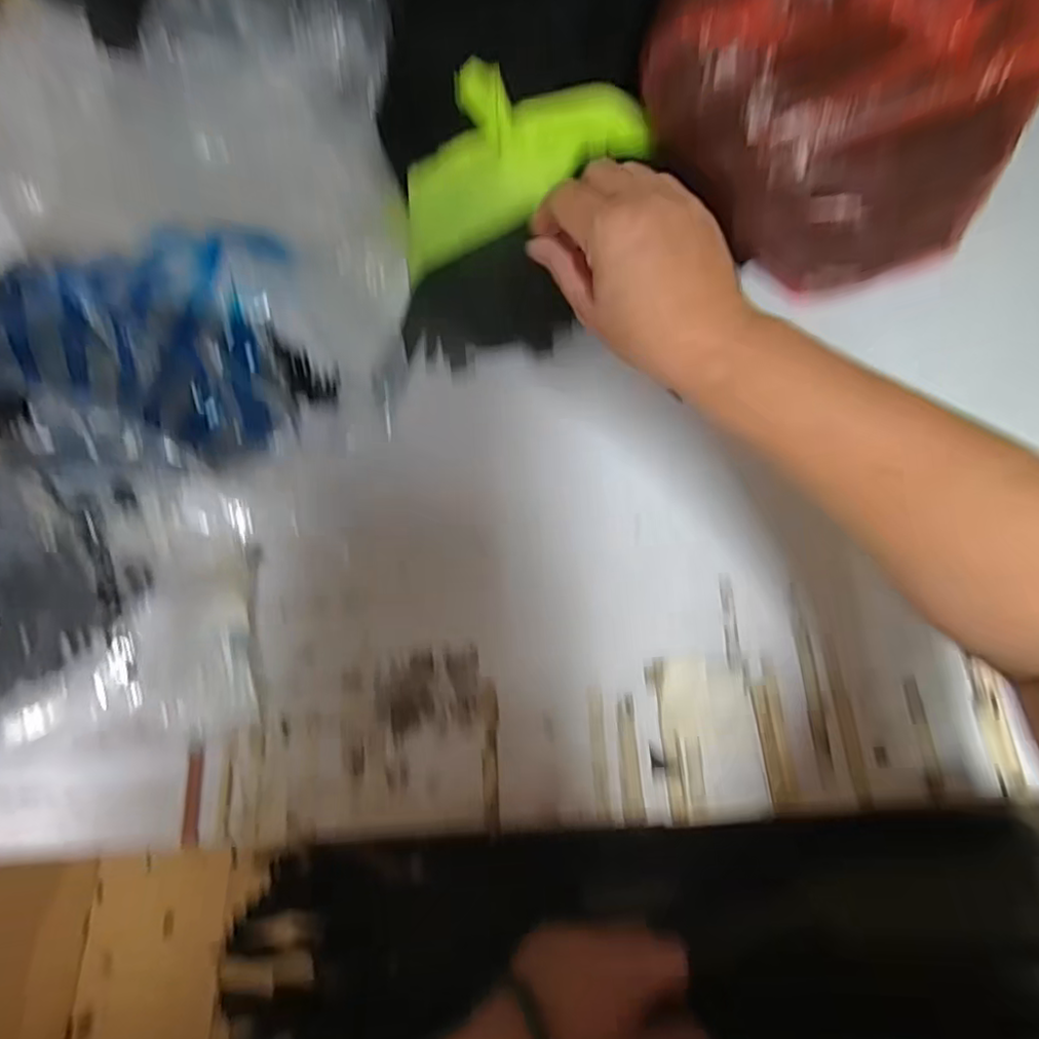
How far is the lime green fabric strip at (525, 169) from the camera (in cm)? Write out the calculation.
Edge pixels: (407, 264), (650, 130)
True span: about 20.3 cm
Apparent span = sqrt((650 - 407)^2 + (264 - 130)^2) = 277 px
Focal length: about 630 px
Depth = focal length * true span / apparent span = 630 * 20.3 / 277 = 46.2 cm
